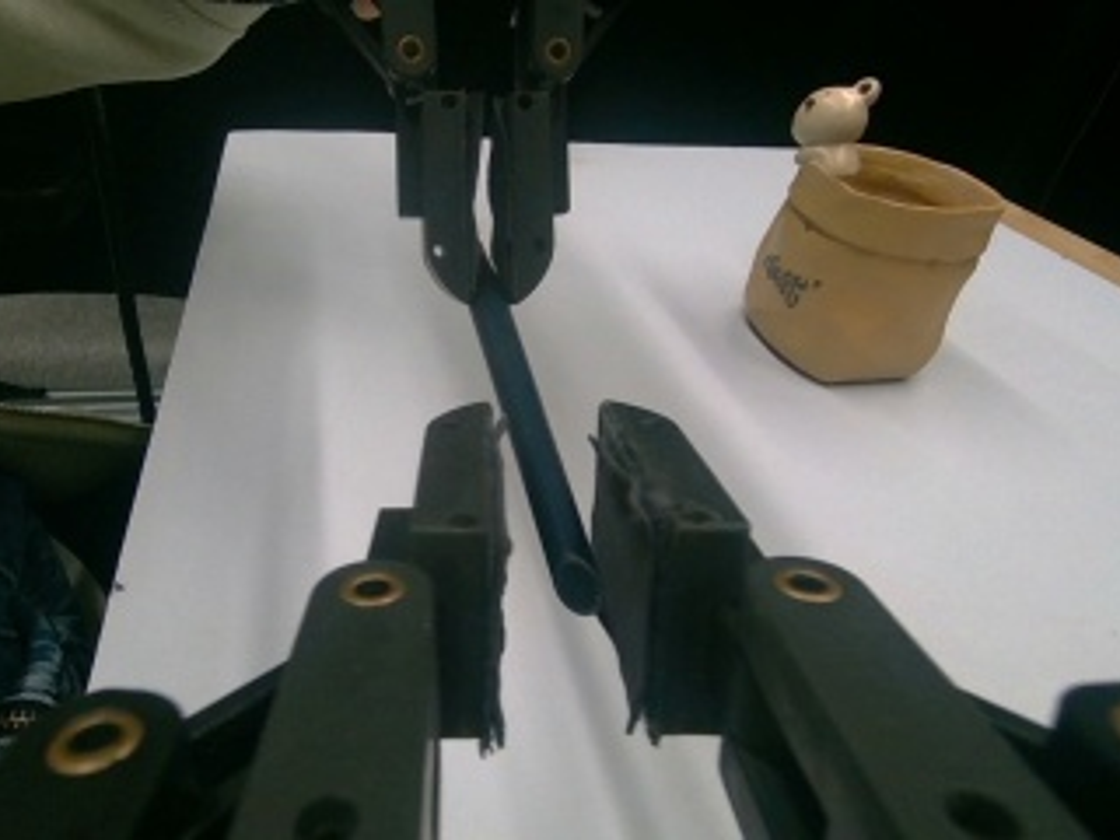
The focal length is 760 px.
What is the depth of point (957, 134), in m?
1.285
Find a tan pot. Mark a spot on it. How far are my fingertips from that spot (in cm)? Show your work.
Where the fingertips would meet: at (541, 464), depth ≈ 11.2 cm
Tan pot: at (869, 264), depth ≈ 28.2 cm
Ahead = object depth - fingertip depth = 28.2 - 11.2 = 17.0 cm
Right of the fingertips ≈ 13.6 cm
Down from the fingertips ≈ -6.5 cm
Total distance = sqrt(ahead^2 + right^2 + down^2) = sqrt(17.0^2 + 13.6^2 + (-6.5)^2) = 22.7 cm
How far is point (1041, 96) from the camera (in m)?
1.230
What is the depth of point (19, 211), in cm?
38.2
